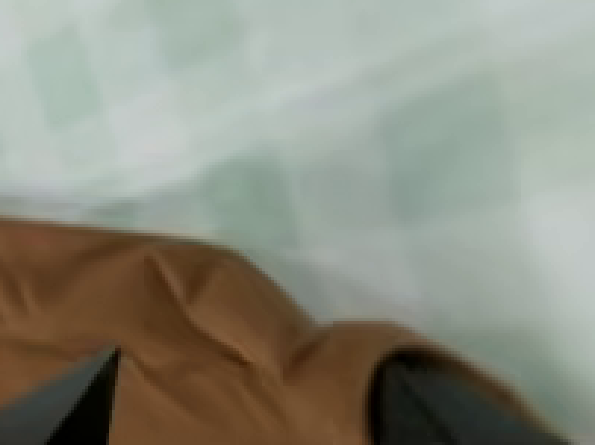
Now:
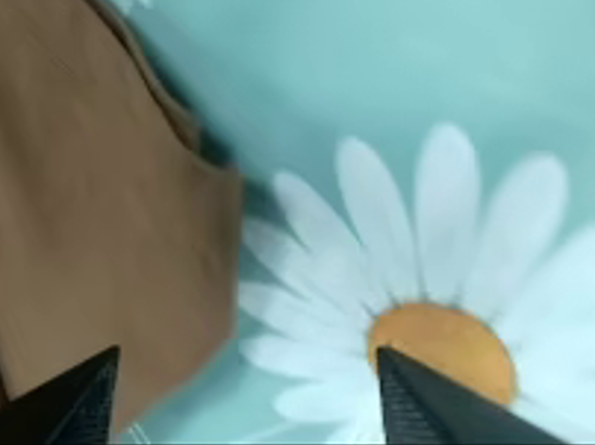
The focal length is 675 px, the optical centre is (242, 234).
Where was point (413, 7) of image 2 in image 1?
out of view
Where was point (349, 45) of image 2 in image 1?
out of view
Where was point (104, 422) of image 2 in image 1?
on the gripper
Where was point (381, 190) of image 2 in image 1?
out of view
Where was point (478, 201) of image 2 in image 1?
out of view
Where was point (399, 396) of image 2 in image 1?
on the gripper
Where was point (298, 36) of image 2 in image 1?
out of view
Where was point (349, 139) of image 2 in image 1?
out of view
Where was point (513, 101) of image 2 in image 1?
out of view
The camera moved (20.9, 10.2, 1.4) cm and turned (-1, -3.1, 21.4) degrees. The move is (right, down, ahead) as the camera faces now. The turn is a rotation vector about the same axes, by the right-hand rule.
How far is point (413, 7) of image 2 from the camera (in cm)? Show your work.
Same point in image 1: out of view, so can't triangulate
Depth ≈ 14.9 cm
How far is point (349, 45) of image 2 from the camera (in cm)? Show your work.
Same point in image 1: out of view, so can't triangulate
Depth ≈ 16.0 cm
